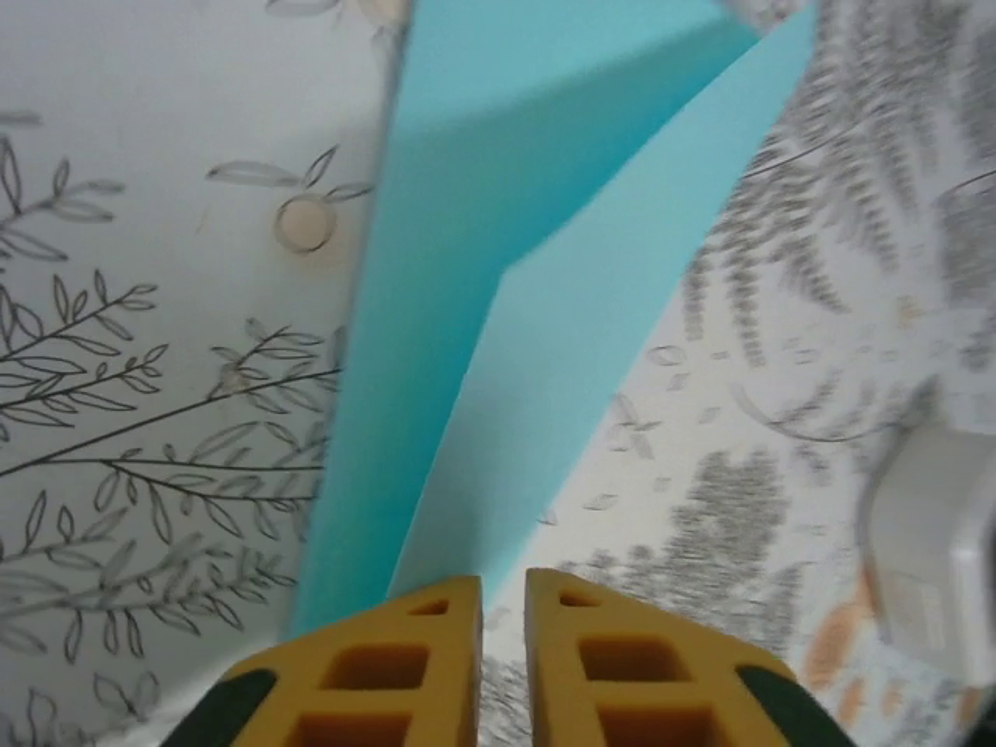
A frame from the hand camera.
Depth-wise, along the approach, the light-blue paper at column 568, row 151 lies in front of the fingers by 46 mm.
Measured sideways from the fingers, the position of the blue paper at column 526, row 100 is 4 mm right.
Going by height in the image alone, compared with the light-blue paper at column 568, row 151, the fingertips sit lower.
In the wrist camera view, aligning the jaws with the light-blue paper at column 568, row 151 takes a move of 11 mm right and 61 mm up.
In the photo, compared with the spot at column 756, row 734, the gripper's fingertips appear higher.
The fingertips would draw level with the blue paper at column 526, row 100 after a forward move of 43 mm.
